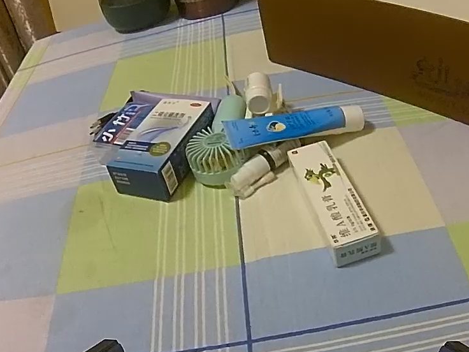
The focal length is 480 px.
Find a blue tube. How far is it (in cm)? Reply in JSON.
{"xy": [244, 133], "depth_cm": 45.1}
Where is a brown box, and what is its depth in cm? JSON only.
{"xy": [460, 35], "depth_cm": 39.8}
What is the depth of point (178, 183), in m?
0.467
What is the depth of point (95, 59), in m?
0.706
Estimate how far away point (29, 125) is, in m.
0.603
